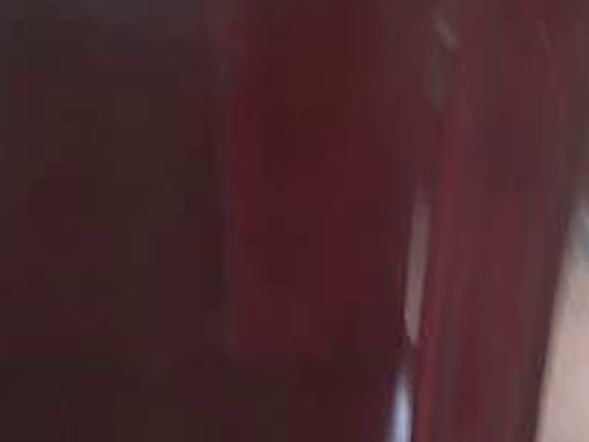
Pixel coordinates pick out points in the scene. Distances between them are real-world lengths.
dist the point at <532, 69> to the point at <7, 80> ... 410 millimeters
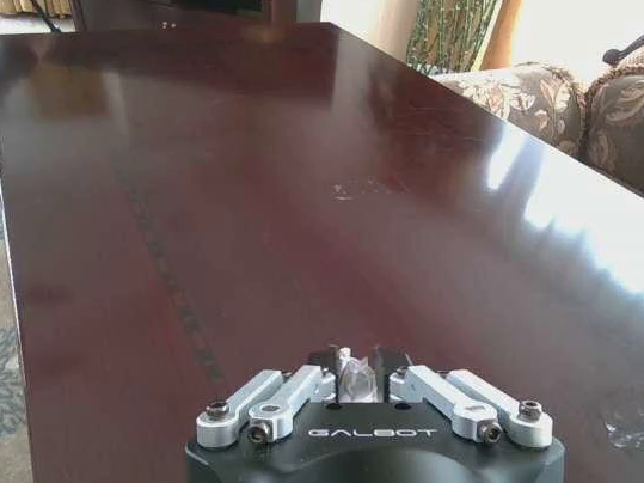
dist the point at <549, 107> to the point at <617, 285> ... 1128 millimeters
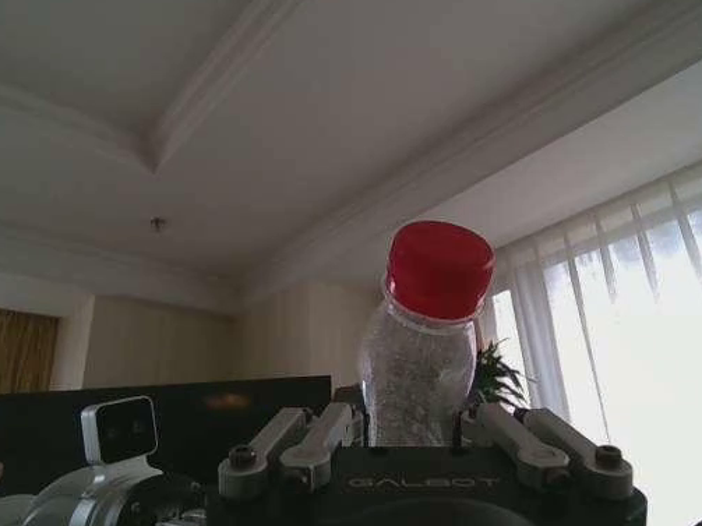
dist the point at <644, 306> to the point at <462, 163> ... 1092 millimeters
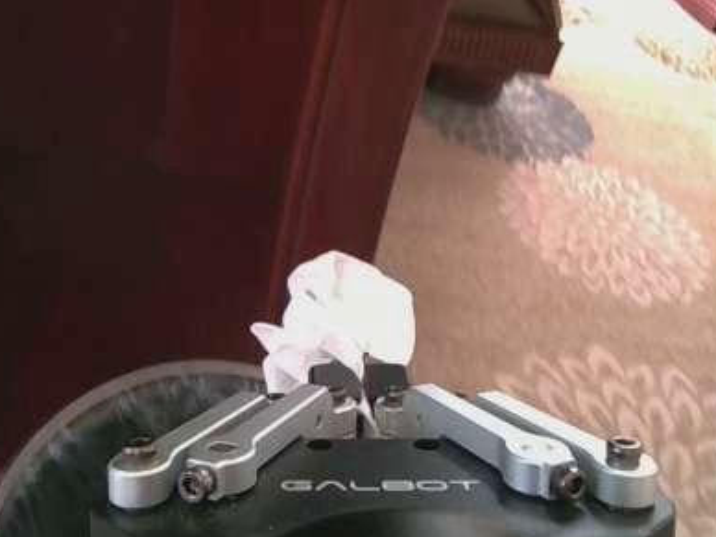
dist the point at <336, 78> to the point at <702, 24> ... 1957 millimeters
